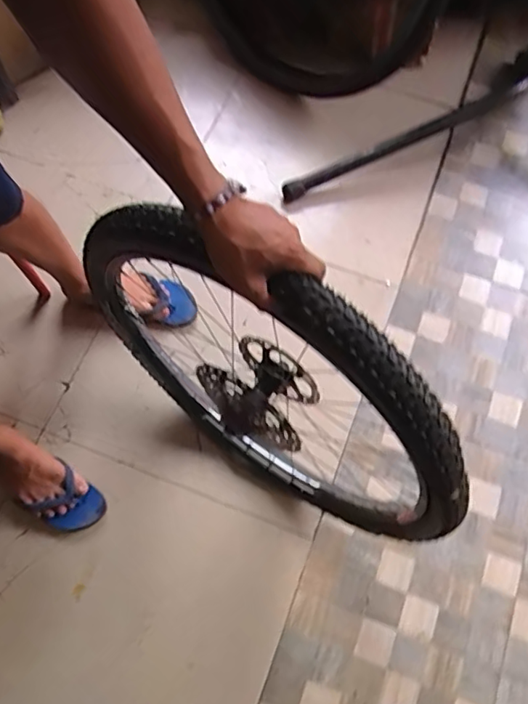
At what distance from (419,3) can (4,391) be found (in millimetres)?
1339

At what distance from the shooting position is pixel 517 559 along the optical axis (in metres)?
1.071

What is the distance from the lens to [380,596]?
40.56 inches

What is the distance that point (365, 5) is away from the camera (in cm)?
150.5

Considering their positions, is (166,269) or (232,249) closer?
(232,249)

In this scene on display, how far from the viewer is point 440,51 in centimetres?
153.5

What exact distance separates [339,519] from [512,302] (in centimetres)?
64.2

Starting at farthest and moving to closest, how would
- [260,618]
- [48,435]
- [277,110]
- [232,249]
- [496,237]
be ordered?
[277,110]
[496,237]
[48,435]
[260,618]
[232,249]

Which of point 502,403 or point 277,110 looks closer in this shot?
point 502,403

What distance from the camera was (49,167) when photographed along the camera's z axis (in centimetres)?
137.6

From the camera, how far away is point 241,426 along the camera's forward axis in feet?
2.723

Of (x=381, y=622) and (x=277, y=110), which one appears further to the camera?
(x=277, y=110)

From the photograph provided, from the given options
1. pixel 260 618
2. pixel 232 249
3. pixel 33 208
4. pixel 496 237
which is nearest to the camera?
pixel 232 249

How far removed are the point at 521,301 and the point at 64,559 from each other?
3.697 feet

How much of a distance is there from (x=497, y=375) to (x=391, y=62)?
0.943 metres

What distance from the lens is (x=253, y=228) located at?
1.732ft

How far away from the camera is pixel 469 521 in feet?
3.606

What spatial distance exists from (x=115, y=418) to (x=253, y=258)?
29.03 inches

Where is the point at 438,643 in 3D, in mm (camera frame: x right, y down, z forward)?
(322, 538, 1003)

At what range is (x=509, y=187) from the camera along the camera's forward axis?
1378mm

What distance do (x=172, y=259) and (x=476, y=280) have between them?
0.866 meters

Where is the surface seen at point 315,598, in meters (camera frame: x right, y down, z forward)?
(0.098, 0.470, 1.041)

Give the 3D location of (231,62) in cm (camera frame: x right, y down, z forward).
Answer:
(-8.9, -78.7, 153.1)
